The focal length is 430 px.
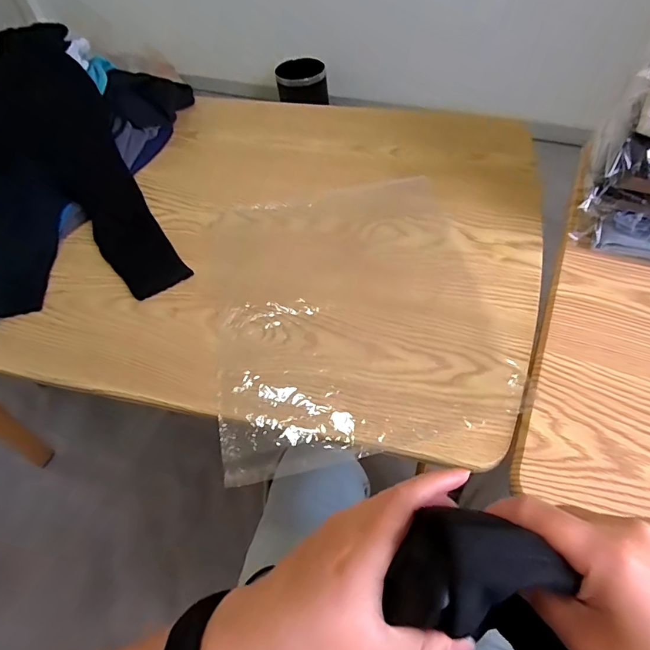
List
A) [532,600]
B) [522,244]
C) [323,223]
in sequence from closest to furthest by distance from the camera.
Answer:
[532,600] → [522,244] → [323,223]

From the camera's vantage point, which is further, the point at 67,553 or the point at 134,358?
the point at 67,553

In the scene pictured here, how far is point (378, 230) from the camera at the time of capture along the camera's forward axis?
0.569m

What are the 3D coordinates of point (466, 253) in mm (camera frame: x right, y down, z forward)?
(176, -88, 522)

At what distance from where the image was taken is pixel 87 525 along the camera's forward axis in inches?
46.58

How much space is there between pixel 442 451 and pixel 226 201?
451mm

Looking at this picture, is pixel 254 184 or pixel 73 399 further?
pixel 73 399

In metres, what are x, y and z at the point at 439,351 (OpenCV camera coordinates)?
(0.121, 0.028, 0.440)

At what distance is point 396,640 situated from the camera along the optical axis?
0.673 feet

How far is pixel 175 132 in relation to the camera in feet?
2.542

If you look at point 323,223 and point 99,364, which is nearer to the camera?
point 99,364

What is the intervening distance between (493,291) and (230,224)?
0.355 meters

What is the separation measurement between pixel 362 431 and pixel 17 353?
38.1cm

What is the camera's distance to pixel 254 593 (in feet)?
0.803

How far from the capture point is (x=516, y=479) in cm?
34.5

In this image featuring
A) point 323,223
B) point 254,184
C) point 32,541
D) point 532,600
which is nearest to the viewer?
point 532,600

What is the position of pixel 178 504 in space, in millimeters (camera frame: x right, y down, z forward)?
(-365, 458, 1116)

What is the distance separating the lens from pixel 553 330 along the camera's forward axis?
0.429m

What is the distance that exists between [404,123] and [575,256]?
37.0cm

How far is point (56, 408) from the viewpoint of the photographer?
1407 mm

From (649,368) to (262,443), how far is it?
1.226 ft

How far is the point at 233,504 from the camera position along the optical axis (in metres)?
1.082

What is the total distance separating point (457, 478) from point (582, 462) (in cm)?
18.8
